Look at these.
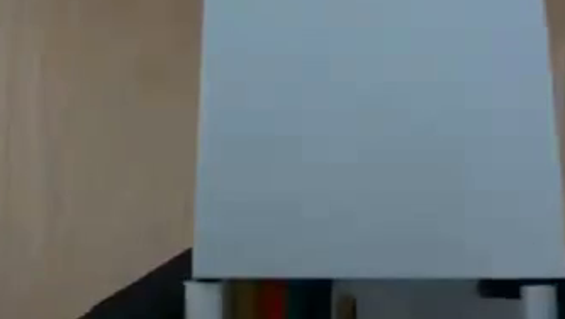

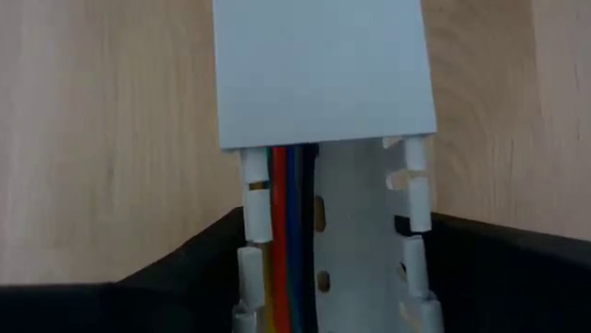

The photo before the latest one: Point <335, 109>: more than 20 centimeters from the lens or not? No
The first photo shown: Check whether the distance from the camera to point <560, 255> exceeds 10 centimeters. No
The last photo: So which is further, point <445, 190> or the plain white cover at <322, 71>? Point <445, 190>
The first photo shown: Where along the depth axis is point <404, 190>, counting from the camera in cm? 7.4 centimeters
